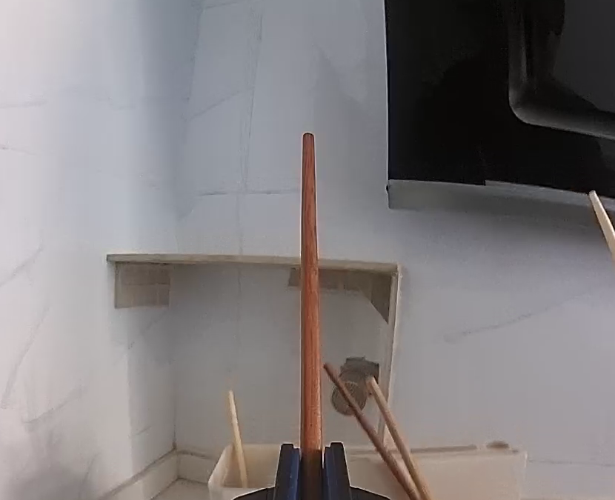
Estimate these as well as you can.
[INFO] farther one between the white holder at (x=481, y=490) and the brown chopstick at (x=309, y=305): white holder
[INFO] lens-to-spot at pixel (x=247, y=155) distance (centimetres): 56.7
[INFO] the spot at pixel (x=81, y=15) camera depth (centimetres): 36.9
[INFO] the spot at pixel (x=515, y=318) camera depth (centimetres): 47.5
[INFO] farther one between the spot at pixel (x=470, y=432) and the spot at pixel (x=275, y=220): spot at pixel (x=275, y=220)
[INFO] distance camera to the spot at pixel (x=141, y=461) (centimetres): 48.9
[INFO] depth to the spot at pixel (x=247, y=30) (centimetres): 58.1
